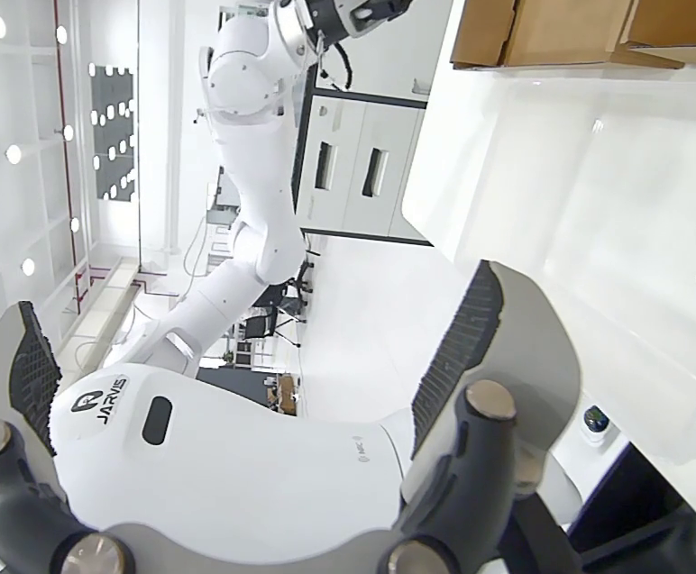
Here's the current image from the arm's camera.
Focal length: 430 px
### Estimate how far from the lens the point at (399, 353) is.
289.3 centimetres.

### Find which of the point at (171, 283) and the point at (467, 262) lies farther from the camera.
I'd go with the point at (171, 283).

### Please give distance of the point at (591, 27) from the point at (38, 38).
Around 661.1 centimetres.

### How far are the point at (467, 262) and the point at (111, 455) from each other?
About 56.5 centimetres, straight-line.

### what is distance of the point at (591, 27) to the camera
Maybe 47.9 centimetres.

### I'd like the distance from the camera to the point at (38, 38).
470.7 centimetres.

### Estimate depth: the point at (111, 455).
36.4 centimetres or so.

